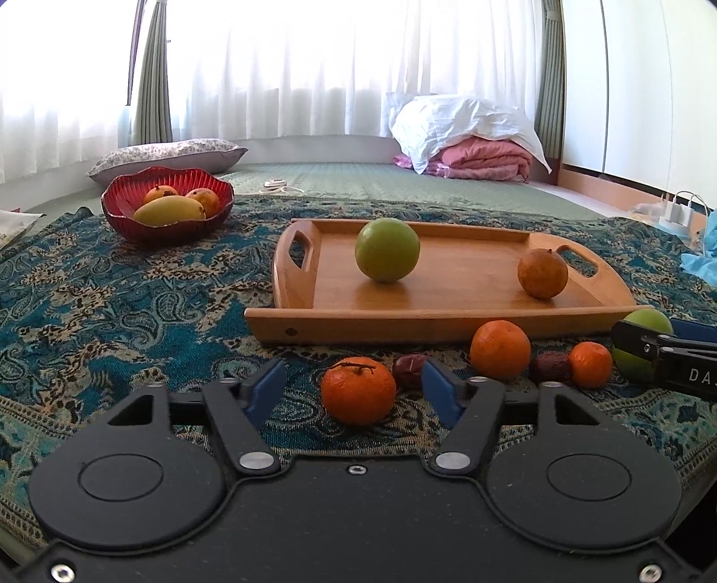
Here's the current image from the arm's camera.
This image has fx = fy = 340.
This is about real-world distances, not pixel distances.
(1) How far is pixel (618, 113) located from pixel (217, 163)? Round it. Tell me briefly.
Solution: About 70 inches.
(2) Which is the far one, pixel (612, 404) or pixel (413, 236)? Tell me briefly.
Solution: Looks like pixel (413, 236).
(3) How far away from the viewer does pixel (112, 56) sit? Round it. Tell me briefly.
Solution: Looks like 40 inches.
(4) Distance of pixel (299, 175) from the lens? Round it. Tell me briefly.
Solution: Pixel (299, 175) sits about 45 inches away.
(5) Depth comparison between pixel (217, 163) and pixel (319, 550): which is farther? Tell me briefly.
Solution: Farther: pixel (217, 163)
